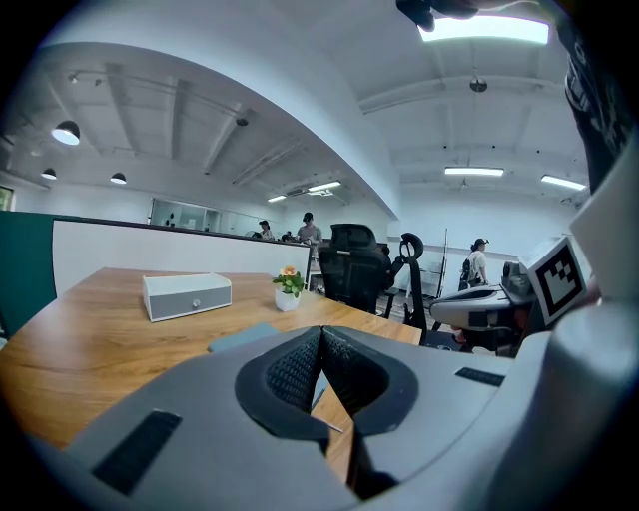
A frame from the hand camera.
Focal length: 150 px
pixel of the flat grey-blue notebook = (245, 337)
